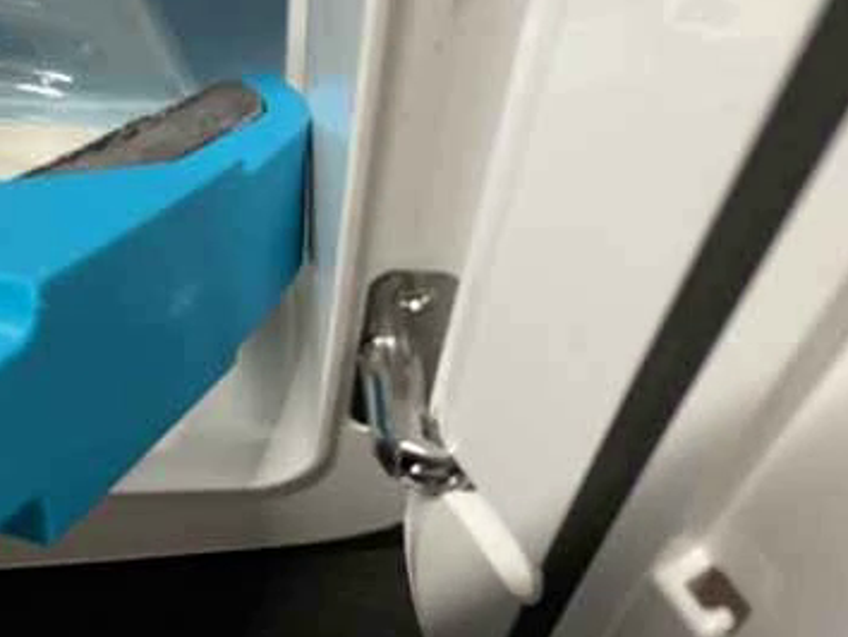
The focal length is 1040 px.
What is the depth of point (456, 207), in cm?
12.0
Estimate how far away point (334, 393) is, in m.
0.150
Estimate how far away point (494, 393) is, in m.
0.121
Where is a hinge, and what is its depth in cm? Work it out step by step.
Pixel: (410, 302)
Endpoints: (402, 271), (415, 486)
Apparent size = √((415 - 402)² + (486 - 271)²) = 215 px
Real size ≈ 2.8 cm
Distance = focal length × real size / apparent size = 1040 × 2.8 / 215 = 13.5 cm
